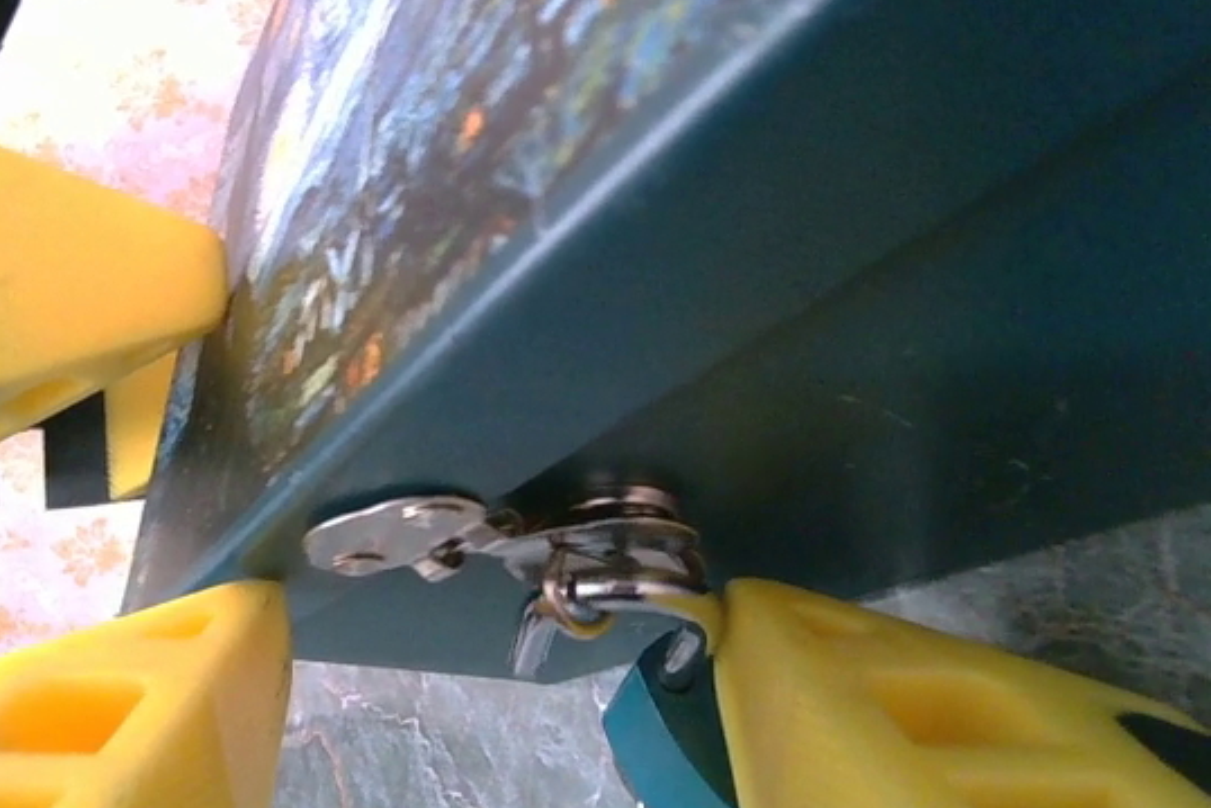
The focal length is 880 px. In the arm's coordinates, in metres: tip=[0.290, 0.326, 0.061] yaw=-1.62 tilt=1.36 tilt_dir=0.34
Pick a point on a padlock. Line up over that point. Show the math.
Padlock: at (669, 766)
Spot straight below the gripper: (503, 620)
Error right in the picture ≈ -0.009 m (as if seen from straight overhead; perspective puts the point's pixel right of the landing spot)
Error up in the picture ≈ -0.010 m
Picture right, in the arm's axes = (cos(yaw), sin(yaw)) = (cos(-1.62), sin(-1.62)) = (-0.049, -0.999)
Picture up, in the arm's axes = (-sin(yaw), cos(yaw)) = (0.999, -0.049)
Move = error right × picture right + error up × picture up = -0.009 × (-0.049, -0.999) + (-0.010) × (0.999, -0.049) = (-0.010, 0.009) m
Target = tip + move = (0.290, 0.326) + (-0.010, 0.009) = (0.280, 0.335) m
Length of the move = √((-0.010)² + 0.009²) = 0.013 m
Lined up to begin with (within 0.02 m)? 0.013 < 0.02, so yes
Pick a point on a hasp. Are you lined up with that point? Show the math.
Hasp: at (413, 536)
Spot straight below the gripper: (503, 620)
Error right in the picture ≈ 0.012 m (as if seen from straight overhead; perspective puts the point's pixel left of the landing spot)
Error up in the picture ≈ 0.002 m
Picture right, in the arm's axes = (cos(yaw), sin(yaw)) = (cos(-1.62), sin(-1.62)) = (-0.049, -0.999)
Picture up, in the arm's axes = (-sin(yaw), cos(yaw)) = (0.999, -0.049)
Move = error right × picture right + error up × picture up = 0.012 × (-0.049, -0.999) + 0.002 × (0.999, -0.049) = (0.001, -0.012) m
Target = tip + move = (0.290, 0.326) + (0.001, -0.012) = (0.291, 0.314) m
Length of the move = √(0.001² + (-0.012)²) = 0.012 m
Lined up (within 0.02 m)? 0.012 < 0.02, so yes
